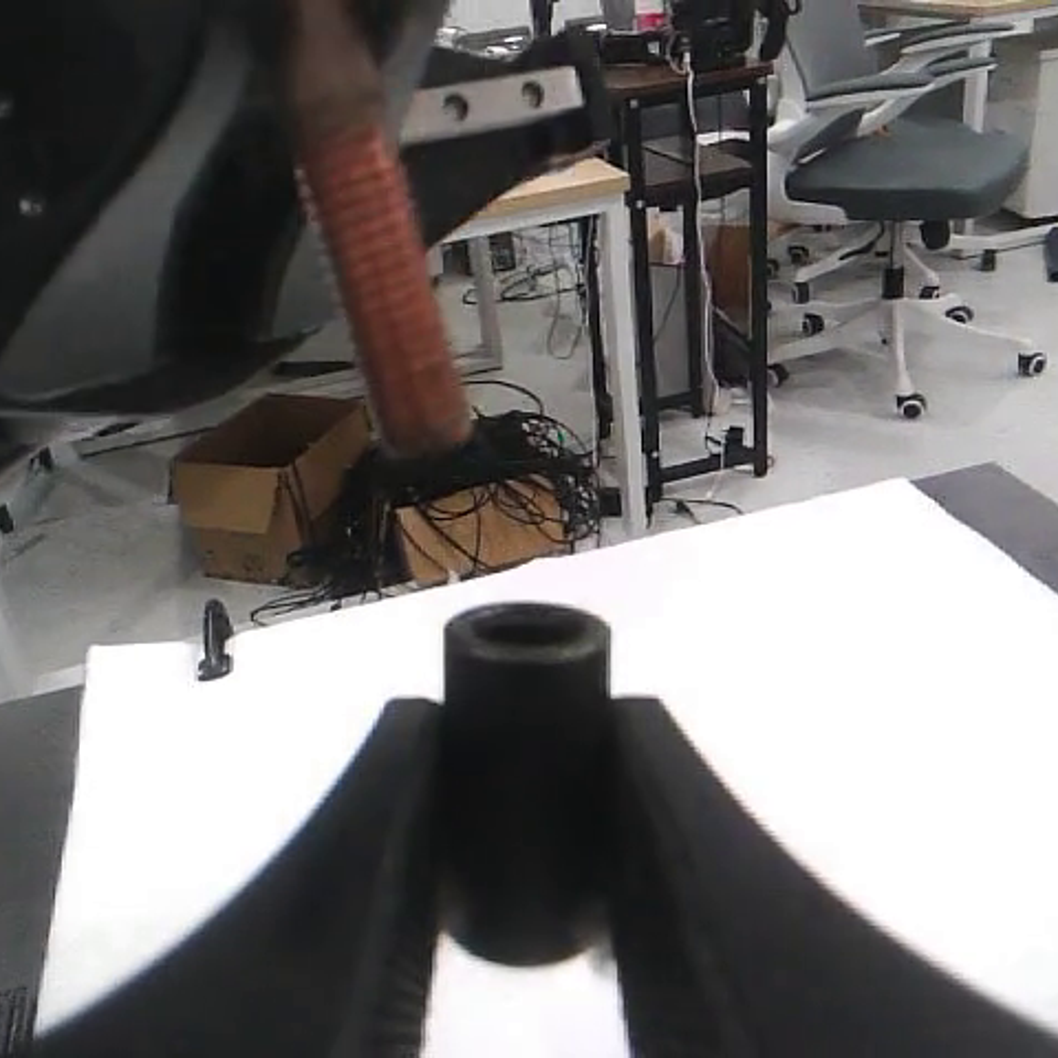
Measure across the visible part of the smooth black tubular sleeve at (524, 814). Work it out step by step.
True size: about 3.6 cm
Edge pixels: (524, 602), (524, 966)
Size in the image = 966 - 602 = 364 px
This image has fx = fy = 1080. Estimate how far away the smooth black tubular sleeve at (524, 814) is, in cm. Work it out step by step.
Distance = focal length * true size / size in the image = 1080 * 3.6 / 364 = 10.7 cm
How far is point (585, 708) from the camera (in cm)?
10.7
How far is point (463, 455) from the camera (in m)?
2.156
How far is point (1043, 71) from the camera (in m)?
3.067
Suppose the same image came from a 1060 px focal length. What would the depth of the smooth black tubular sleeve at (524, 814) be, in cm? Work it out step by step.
Distance = focal length * true size / size in the image = 1060 * 3.6 / 364 = 10.5 cm
